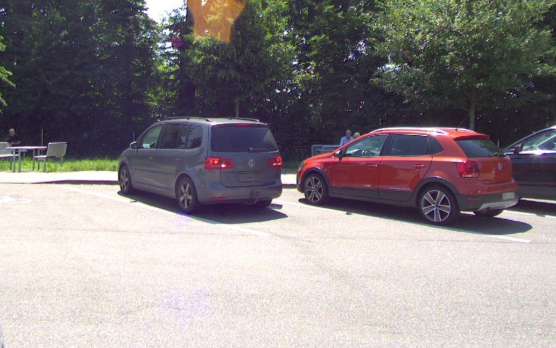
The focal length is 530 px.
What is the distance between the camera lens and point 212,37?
18.3 metres

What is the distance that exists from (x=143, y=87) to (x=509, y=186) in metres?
20.4

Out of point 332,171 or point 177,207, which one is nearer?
point 177,207

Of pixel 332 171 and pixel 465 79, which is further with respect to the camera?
pixel 465 79

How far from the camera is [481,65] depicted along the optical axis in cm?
1787

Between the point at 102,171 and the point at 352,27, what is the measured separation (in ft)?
55.6

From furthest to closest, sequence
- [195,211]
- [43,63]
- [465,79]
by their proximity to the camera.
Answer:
[43,63], [465,79], [195,211]

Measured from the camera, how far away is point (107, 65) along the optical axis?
86.6 ft

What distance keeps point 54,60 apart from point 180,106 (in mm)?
6820

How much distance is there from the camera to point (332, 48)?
82.6 ft

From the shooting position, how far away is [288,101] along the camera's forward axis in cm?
2514

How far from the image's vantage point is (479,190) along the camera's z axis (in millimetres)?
8663

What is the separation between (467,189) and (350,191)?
211cm

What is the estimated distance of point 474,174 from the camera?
8706 millimetres

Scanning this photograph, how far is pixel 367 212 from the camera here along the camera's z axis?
389 inches

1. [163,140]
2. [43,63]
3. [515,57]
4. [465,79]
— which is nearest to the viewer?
[163,140]

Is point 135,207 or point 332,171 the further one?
point 332,171

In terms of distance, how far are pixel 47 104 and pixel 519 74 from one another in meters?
20.2

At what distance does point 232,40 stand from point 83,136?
12.2 meters

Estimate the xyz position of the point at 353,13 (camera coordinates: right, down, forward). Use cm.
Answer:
(369, -774, 2734)

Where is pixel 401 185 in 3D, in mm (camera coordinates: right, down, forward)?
(1974, 163, 9391)

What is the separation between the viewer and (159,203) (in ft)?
32.5

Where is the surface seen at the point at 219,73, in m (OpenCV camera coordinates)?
(-1.92, -3.19, 17.44)
